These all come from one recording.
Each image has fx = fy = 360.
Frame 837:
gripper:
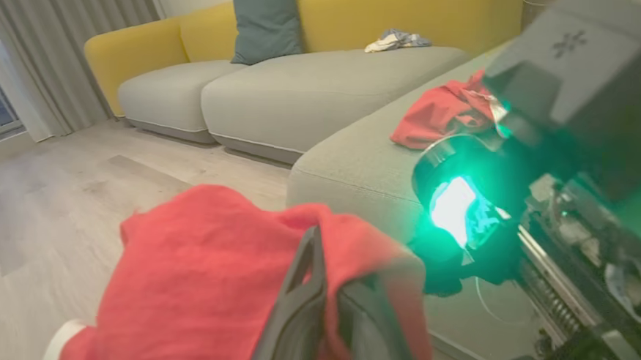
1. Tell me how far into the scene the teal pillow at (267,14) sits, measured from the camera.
193 cm
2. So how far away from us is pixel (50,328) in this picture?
95 cm
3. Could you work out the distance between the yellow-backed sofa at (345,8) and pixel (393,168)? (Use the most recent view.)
140 cm
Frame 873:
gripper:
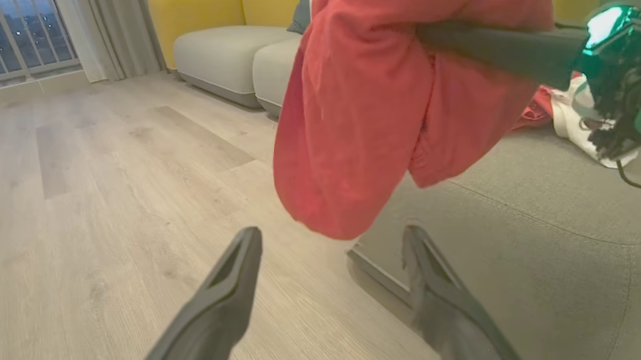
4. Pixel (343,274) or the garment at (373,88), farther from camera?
pixel (343,274)
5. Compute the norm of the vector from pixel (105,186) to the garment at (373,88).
148 cm
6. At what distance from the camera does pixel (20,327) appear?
80 cm
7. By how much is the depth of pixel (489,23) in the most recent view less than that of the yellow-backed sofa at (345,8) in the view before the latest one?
153 cm
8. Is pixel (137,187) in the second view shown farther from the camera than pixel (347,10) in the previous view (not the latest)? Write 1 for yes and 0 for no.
0
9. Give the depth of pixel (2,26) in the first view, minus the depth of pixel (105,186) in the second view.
154 cm
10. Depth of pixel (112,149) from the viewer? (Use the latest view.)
175 cm
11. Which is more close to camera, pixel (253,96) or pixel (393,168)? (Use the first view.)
pixel (393,168)
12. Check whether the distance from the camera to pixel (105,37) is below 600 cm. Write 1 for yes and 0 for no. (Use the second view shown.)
1
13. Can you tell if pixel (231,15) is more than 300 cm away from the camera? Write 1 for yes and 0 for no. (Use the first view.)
0
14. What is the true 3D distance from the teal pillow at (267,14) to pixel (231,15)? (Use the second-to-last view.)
48 cm
